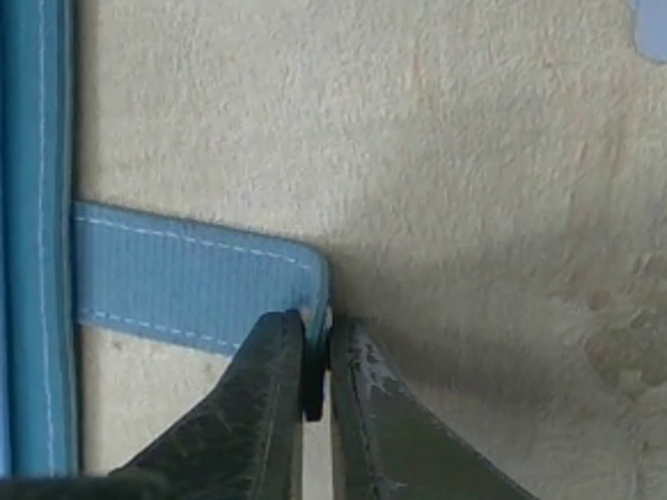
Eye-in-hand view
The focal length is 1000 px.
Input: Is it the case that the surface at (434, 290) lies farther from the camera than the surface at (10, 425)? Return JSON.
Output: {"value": false}
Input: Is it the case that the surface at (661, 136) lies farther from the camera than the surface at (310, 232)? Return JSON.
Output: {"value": false}
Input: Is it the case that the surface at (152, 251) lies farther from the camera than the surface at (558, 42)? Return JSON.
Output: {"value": true}
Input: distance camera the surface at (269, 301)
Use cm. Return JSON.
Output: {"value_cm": 15.5}
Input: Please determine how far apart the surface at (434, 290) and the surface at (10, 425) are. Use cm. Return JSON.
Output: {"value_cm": 7.7}
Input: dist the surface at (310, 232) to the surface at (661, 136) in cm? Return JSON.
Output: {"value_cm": 5.2}
